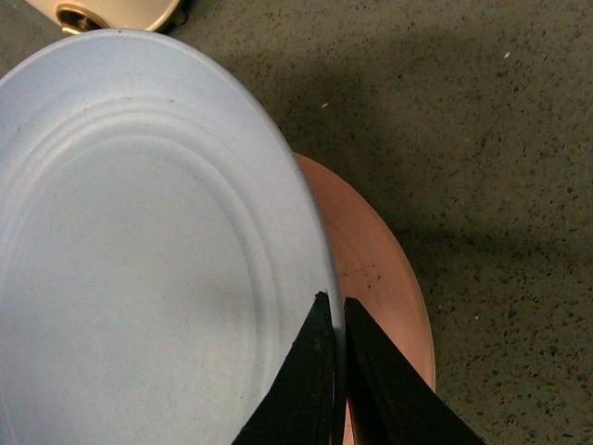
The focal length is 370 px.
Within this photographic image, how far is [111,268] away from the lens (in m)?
0.150

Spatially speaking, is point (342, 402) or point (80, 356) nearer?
point (342, 402)

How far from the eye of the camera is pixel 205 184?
13.9 cm

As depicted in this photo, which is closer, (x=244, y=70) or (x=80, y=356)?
(x=80, y=356)

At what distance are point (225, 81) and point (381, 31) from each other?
0.152 metres

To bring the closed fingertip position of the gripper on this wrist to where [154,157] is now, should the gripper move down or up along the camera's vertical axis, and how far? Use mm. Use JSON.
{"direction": "up", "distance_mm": 51}

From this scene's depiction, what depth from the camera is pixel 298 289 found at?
0.117 meters

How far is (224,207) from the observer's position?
0.135 metres

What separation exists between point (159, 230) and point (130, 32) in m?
0.074

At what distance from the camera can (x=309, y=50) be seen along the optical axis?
245 millimetres

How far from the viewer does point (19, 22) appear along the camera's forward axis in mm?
409

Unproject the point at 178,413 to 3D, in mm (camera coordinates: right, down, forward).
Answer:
(-42, 66, 131)

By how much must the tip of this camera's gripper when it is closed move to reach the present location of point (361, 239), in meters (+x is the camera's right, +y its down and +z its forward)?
(0.022, -0.017, 0.072)

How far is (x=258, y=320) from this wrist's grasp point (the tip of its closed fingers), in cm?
3.4

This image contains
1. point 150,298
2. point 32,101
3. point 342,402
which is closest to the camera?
point 342,402

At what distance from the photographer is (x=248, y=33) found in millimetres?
270

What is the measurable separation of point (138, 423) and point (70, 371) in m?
0.041

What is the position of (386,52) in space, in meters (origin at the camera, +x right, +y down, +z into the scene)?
(0.054, -0.105, 0.221)

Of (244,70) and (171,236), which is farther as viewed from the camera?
(244,70)

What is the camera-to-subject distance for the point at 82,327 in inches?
6.01

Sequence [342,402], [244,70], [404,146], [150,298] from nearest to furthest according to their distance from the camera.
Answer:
[342,402] < [150,298] < [404,146] < [244,70]

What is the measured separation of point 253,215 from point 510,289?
122mm

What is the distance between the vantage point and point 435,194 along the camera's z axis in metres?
0.191

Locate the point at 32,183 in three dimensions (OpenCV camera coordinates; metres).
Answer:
(-0.126, -0.021, 0.175)

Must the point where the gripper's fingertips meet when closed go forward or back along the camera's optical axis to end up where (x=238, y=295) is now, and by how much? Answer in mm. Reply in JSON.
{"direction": "forward", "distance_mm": 28}

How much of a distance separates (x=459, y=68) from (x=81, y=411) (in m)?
0.246
